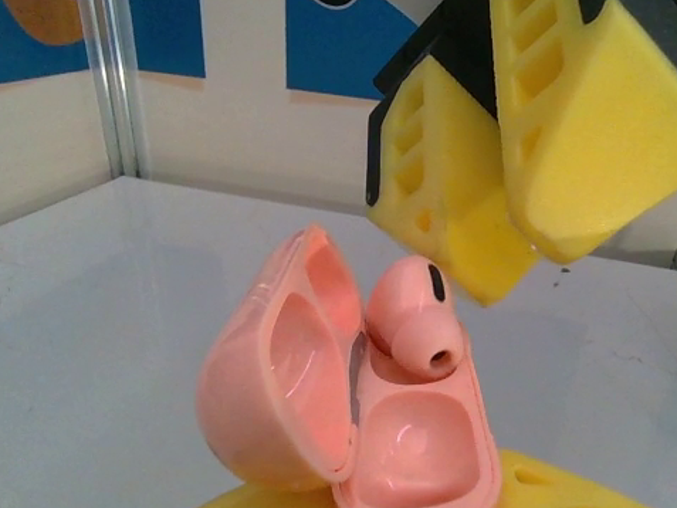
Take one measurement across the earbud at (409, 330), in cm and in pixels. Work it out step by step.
Actual size ≈ 1.6 cm
Opposite edges: (386, 354), (449, 291)
Size in the image = sqrt((449 - 386)^2 + (354 - 291)^2) = 89 px
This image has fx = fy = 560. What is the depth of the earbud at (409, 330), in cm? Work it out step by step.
Distance = focal length * actual size / size in the image = 560 * 1.6 / 89 = 10.1 cm
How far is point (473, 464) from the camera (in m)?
0.07
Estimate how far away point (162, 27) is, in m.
0.70
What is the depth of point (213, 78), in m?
0.71
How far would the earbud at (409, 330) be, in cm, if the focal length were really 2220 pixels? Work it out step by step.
Distance = focal length * actual size / size in the image = 2220 * 1.6 / 89 = 39.9 cm
